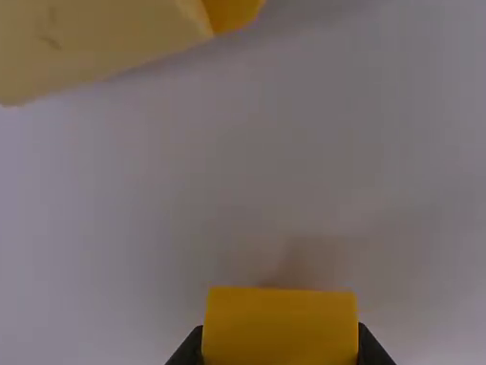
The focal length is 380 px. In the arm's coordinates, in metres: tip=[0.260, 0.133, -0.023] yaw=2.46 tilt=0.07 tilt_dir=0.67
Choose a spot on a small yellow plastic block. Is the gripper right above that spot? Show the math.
Small yellow plastic block: pixel (281, 343)
Where the gripper would land: (280, 346)
Gap right in the image: about -0.001 m
Gap up in the image: about 0.015 m
Image right, in the arm's axes = (cos(yaw), sin(yaw)) = (cos(2.46), sin(2.46)) = (-0.777, 0.630)
Image up, in the arm's axes = (-sin(yaw), cos(yaw)) = (-0.630, -0.777)
Move = gap right * image right + gap up * image up = -0.001 * (-0.777, 0.630) + 0.015 * (-0.630, -0.777) = (-0.009, -0.012) m
Goal = tip + move = (0.260, 0.133) + (-0.009, -0.012) = (0.251, 0.121) m
Length of the move = sqrt((-0.009)^2 + (-0.012)^2) = 0.015 m
Lined up (within 0.02 m)? 0.015 < 0.02, so yes
